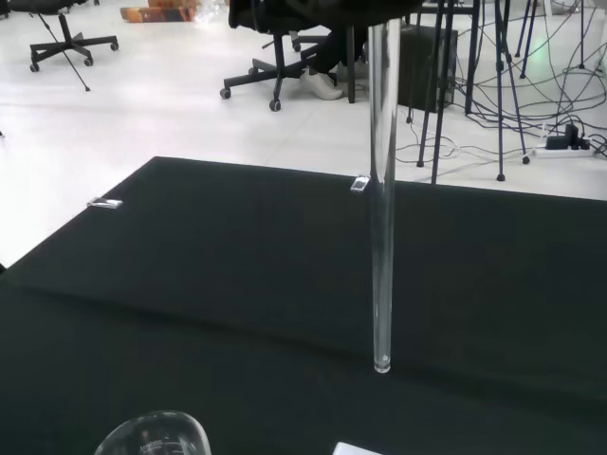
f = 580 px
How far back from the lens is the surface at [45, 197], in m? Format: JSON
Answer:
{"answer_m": 2.46}
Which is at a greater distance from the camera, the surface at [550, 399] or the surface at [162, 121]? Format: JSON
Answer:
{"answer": "surface at [162, 121]"}
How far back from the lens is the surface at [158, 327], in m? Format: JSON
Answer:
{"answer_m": 0.58}
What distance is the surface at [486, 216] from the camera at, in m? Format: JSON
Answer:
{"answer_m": 0.71}
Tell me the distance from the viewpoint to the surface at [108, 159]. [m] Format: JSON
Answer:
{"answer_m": 2.73}
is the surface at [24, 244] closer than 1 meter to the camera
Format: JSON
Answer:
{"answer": false}
